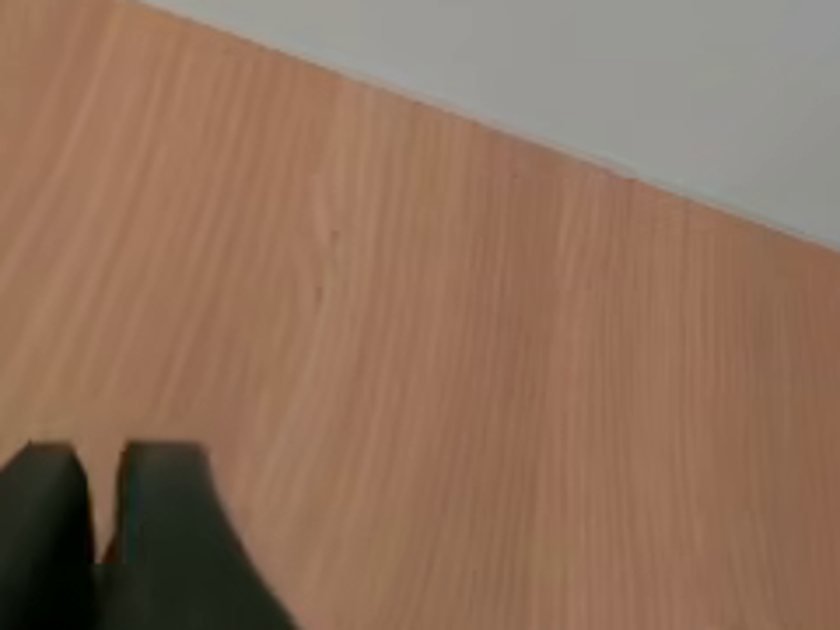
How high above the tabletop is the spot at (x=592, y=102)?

0.9 in

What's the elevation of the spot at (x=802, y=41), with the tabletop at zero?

2.9 in

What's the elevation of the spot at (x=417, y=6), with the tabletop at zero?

1.4 in

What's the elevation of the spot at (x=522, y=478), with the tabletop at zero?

0.0 in

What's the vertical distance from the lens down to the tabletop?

12.4 in

